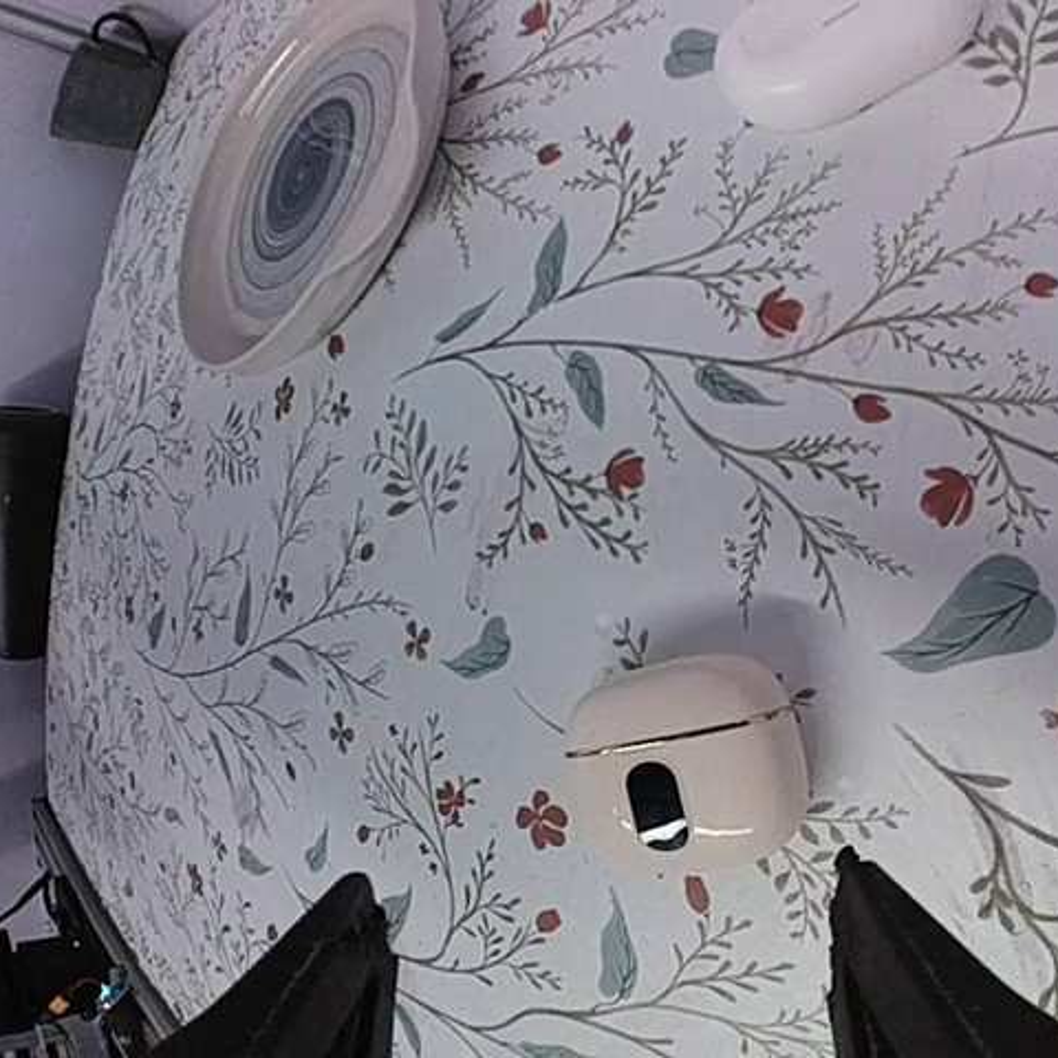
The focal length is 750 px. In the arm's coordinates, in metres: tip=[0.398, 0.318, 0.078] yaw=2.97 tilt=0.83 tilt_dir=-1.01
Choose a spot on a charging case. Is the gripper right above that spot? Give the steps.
Charging case: pixel (686, 754)
Going straight down, the gripper lands at: (764, 826)
Offset right in the picture ~ -0.014 m
Offset up in the picture ~ 0.014 m
Picture right, in the arm's axes = (cos(yaw), sin(yaw)) = (cos(2.97), sin(2.97)) = (-0.985, 0.171)
Picture up, in the arm's axes = (-sin(yaw), cos(yaw)) = (-0.171, -0.985)
Move = offset right * picture right + offset up * picture up = -0.014 * (-0.985, 0.171) + 0.014 * (-0.171, -0.985) = (0.011, -0.016) m
Target = tip + move = (0.398, 0.318) + (0.011, -0.016) = (0.409, 0.302) m
Length of the move = sqrt(0.011**2 + (-0.016)**2) = 0.019 m
Lined up (within 0.02 m)? 0.019 < 0.02, so yes
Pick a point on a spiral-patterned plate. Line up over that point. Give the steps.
Spiral-patterned plate: pixel (322, 148)
Going straight down, the gripper lands at: (764, 826)
Offset right in the picture ~ -0.179 m
Offset up in the picture ~ 0.236 m
Picture right, in the arm's axes = (cos(yaw), sin(yaw)) = (cos(2.97), sin(2.97)) = (-0.985, 0.171)
Picture up, in the arm's axes = (-sin(yaw), cos(yaw)) = (-0.171, -0.985)
Move = offset right * picture right + offset up * picture up = -0.179 * (-0.985, 0.171) + 0.236 * (-0.171, -0.985) = (0.136, -0.263) m
Target = tip + move = (0.398, 0.318) + (0.136, -0.263) = (0.534, 0.055) m
Length of the move = sqrt(0.136**2 + (-0.263)**2) = 0.296 m
Already lined up (within 0.02 m)? 0.296 >= 0.02, so no
